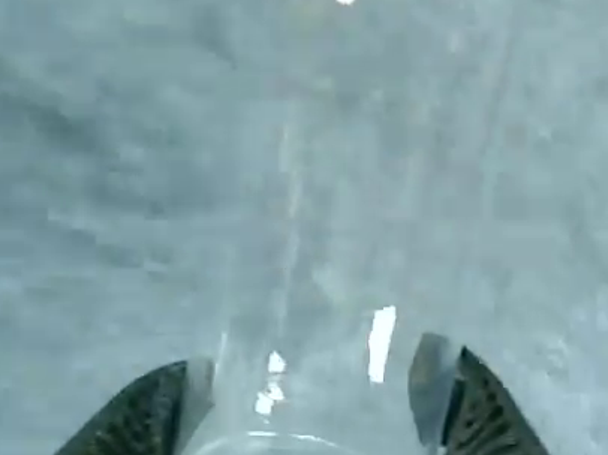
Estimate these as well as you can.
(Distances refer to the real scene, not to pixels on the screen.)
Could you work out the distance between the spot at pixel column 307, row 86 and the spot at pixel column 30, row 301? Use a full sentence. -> Measured in 3D, the distance from the spot at pixel column 307, row 86 to the spot at pixel column 30, row 301 is 9.4 cm.
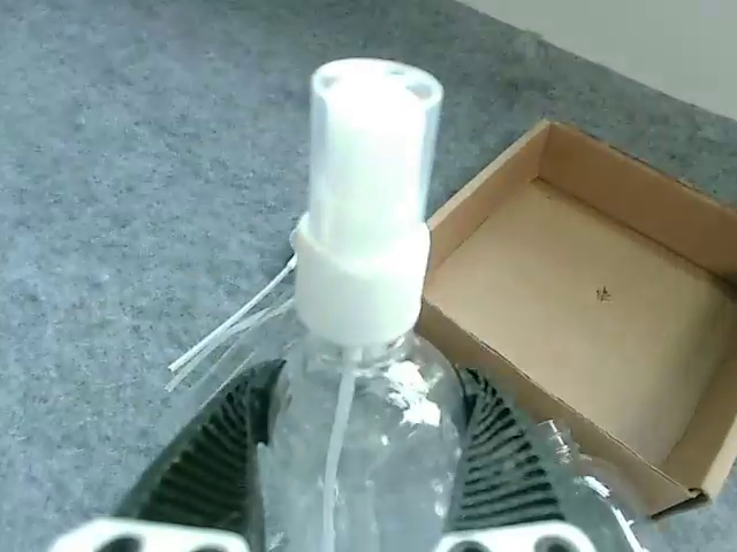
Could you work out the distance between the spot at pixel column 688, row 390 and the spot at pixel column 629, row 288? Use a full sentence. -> Measured in 3D, the distance from the spot at pixel column 688, row 390 to the spot at pixel column 629, row 288 is 6.0 cm.
